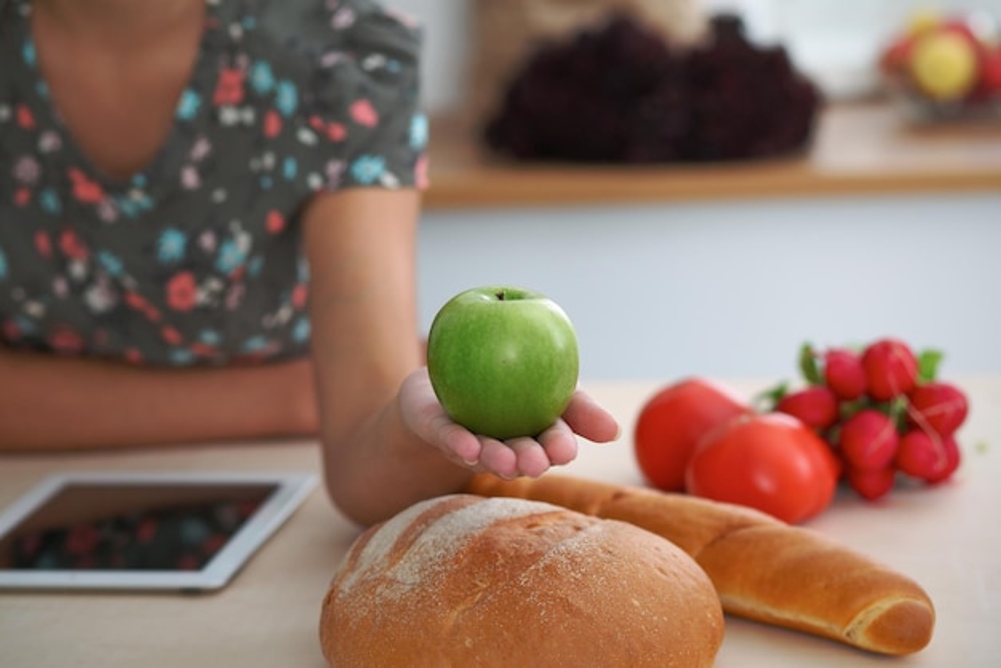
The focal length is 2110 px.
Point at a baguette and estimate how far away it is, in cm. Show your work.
Pixel: (757, 561)
Edges: (478, 475), (933, 628)
Size in pixels = √((933 − 478)² + (628 − 475)²) = 480 px
Physical size ≈ 24.7 cm
Distance = focal length × physical size ÷ size in pixels = 2110 × 24.7 ÷ 480 = 108.6 cm
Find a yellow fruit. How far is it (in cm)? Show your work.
Pixel: (944, 66)
Edges: (923, 37), (965, 95)
Size in pixels = √((965 − 923)² + (95 − 37)²) = 72 px
Physical size ≈ 8.5 cm
Distance = focal length × physical size ÷ size in pixels = 2110 × 8.5 ÷ 72 = 249.1 cm
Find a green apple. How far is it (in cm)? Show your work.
Pixel: (502, 360)
Edges: (450, 299), (554, 421)
Size in pixels = √((554 − 450)² + (421 − 299)²) = 160 px
Physical size ≈ 7.9 cm
Distance = focal length × physical size ÷ size in pixels = 2110 × 7.9 ÷ 160 = 104.2 cm
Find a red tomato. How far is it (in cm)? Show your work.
Pixel: (765, 467)
Edges: (691, 457), (837, 477)
Size in pixels = √((837 − 691)² + (477 − 457)²) = 147 px
Physical size ≈ 8.4 cm
Distance = focal length × physical size ÷ size in pixels = 2110 × 8.4 ÷ 147 = 120.6 cm
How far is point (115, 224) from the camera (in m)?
1.436
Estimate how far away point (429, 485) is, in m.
1.180
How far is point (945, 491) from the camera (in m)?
1.270
